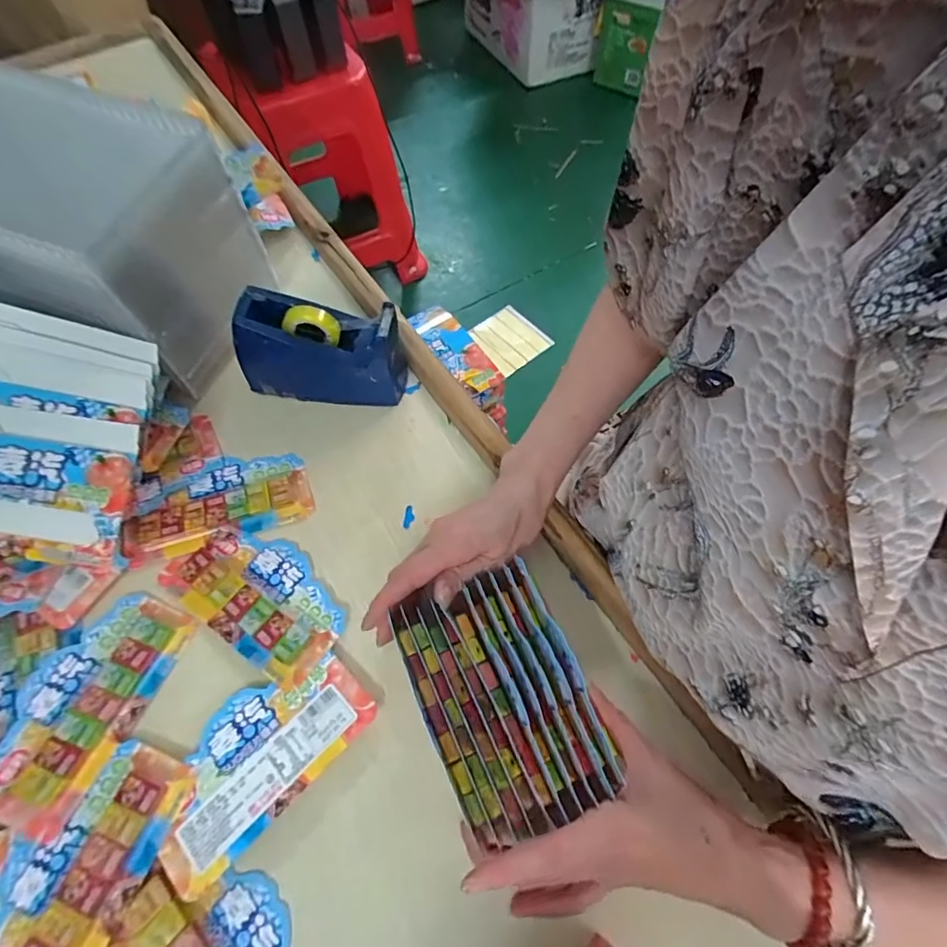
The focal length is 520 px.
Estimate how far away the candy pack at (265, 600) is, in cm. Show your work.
Edge pixels: (173, 560), (304, 678)
Physical span ≈ 13.2 cm
Apparent span = √((304 − 173)² + (678 − 560)²) = 176 px
Distance from the camera = focal length × physical span / apparent span = 520 × 13.2 / 176 = 39.0 cm
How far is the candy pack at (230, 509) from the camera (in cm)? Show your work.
Edge pixels: (123, 528), (306, 475)
Physical span ≈ 15.5 cm
Apparent span = √((306 − 123)² + (528 − 475)²) = 191 px
Distance from the camera = focal length × physical span / apparent span = 520 × 15.5 / 191 = 42.2 cm
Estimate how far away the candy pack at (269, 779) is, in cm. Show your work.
Edge pixels: (351, 671), (160, 864)
Physical span ≈ 17.7 cm
Apparent span = √((351 − 160)² + (864 − 671)²) = 272 px
Distance from the camera = focal length × physical span / apparent span = 520 × 17.7 / 272 = 33.8 cm
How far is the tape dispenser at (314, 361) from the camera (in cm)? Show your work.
Edge pixels: (232, 337), (406, 360)
Physical span ≈ 15.2 cm
Apparent span = √((406 − 232)² + (360 − 337)²) = 176 px
Distance from the camera = focal length × physical span / apparent span = 520 × 15.2 / 176 = 44.9 cm
